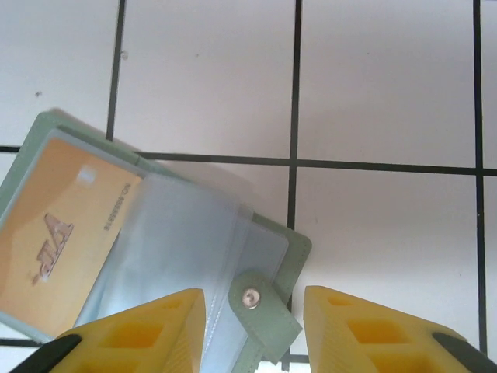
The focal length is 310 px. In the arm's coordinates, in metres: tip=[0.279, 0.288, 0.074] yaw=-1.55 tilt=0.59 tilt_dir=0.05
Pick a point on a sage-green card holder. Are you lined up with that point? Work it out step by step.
Sage-green card holder: at (272, 328)
Where the gripper would land: (256, 275)
Gap right in the picture ~ 0.007 m
Gap up in the picture ~ -0.026 m
Picture right, in the arm's axes = (cos(yaw), sin(yaw)) = (cos(-1.55), sin(-1.55)) = (0.021, -1.000)
Picture up, in the arm's axes = (-sin(yaw), cos(yaw)) = (1.000, 0.021)
Move = gap right * picture right + gap up * picture up = 0.007 * (0.021, -1.000) + (-0.026) * (1.000, 0.021) = (-0.026, -0.008) m
New position = tip + move = (0.279, 0.288) + (-0.026, -0.008) = (0.253, 0.280) m
Distance to move = sqrt((-0.026)**2 + (-0.008)**2) = 0.027 m
Lined up (within 0.02 m)? 0.027 >= 0.02, so no
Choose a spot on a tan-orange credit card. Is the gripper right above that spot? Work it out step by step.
Tan-orange credit card: at (59, 231)
Where the gripper would land: (256, 275)
Gap right in the picture ~ -0.103 m
Gap up in the picture ~ 0.022 m
Picture right, in the arm's axes = (cos(yaw), sin(yaw)) = (cos(-1.55), sin(-1.55)) = (0.021, -1.000)
Picture up, in the arm's axes = (-sin(yaw), cos(yaw)) = (1.000, 0.021)
Move = gap right * picture right + gap up * picture up = -0.103 * (0.021, -1.000) + 0.022 * (1.000, 0.021) = (0.020, 0.103) m
New position = tip + move = (0.279, 0.288) + (0.020, 0.103) = (0.299, 0.391) m
Distance to move = sqrt(0.020**2 + 0.103**2) = 0.105 m
Lined up (within 0.02 m)? 0.105 >= 0.02, so no
